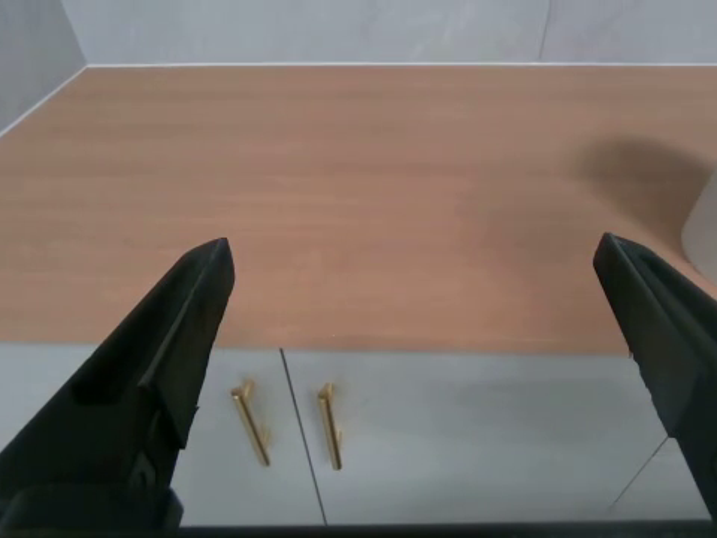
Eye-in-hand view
Question: What depth does the camera see point (x=598, y=224) at? Tell me briefly.
Answer: Approximately 502 millimetres.

Question: How far is point (x=172, y=85) from me, looking through this camera? Tell me briefly.
Answer: The depth is 819 millimetres.

Question: How far away does point (x=111, y=59) sit from the point where this was shot? Tell me briefly.
Answer: It's roughly 888 millimetres from the lens.

Question: Distance from camera to point (x=241, y=399): does it exceed 300 millimetres?
Answer: Yes.

Question: Tell me if point (x=398, y=42) is nearer to the camera than 420 millimetres.
Answer: No.

Question: Find how much deeper point (x=227, y=504) is than point (x=459, y=317) in this image. Tell me briefly.
Answer: That's about 341 millimetres.

